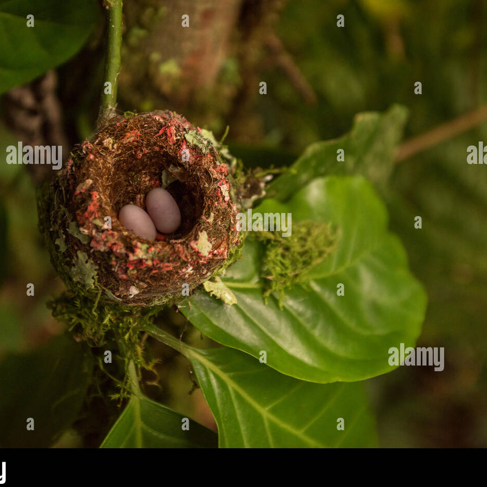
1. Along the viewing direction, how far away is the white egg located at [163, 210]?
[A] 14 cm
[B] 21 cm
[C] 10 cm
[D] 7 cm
A
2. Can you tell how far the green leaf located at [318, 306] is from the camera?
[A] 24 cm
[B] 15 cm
B
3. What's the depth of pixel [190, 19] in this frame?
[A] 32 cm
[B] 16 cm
B
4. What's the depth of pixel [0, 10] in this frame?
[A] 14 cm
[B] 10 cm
A
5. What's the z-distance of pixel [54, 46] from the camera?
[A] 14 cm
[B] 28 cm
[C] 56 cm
A
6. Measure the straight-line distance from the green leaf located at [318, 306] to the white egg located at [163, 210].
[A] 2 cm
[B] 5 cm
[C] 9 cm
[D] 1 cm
B
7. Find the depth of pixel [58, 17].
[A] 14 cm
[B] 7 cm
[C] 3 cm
A
